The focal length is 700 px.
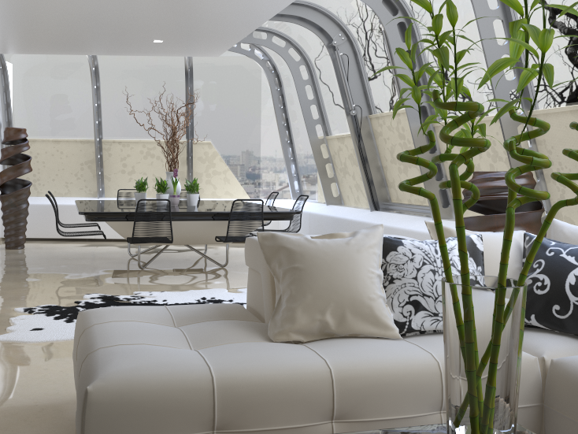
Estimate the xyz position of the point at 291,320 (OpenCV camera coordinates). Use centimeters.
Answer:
(1, 45, 305)

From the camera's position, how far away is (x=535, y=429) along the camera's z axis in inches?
117

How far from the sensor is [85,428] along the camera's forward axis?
7.85 ft

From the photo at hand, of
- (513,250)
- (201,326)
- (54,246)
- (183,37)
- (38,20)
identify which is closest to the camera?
(201,326)

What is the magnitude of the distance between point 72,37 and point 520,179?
615 centimetres

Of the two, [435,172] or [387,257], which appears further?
[387,257]

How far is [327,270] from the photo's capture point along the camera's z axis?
122 inches

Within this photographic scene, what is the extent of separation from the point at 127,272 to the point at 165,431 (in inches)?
231

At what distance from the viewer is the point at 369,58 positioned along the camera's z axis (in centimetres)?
834

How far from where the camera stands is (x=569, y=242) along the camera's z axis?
143 inches

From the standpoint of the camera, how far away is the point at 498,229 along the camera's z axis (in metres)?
4.89

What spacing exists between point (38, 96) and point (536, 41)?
435 inches

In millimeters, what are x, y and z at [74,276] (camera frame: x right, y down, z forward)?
(-2430, 670, 7831)

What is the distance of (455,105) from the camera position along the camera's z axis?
160cm

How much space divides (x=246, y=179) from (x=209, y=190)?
26.4 inches

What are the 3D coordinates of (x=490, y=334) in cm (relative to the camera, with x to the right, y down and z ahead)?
(47, 27, 167)

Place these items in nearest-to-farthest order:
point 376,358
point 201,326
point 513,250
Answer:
point 376,358, point 201,326, point 513,250

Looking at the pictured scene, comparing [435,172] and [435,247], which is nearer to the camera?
[435,172]

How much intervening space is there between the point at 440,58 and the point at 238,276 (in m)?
6.66

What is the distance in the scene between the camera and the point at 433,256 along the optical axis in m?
3.28

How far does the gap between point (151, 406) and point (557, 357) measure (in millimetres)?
1689

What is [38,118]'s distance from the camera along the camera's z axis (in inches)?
454

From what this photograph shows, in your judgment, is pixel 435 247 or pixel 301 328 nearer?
pixel 301 328
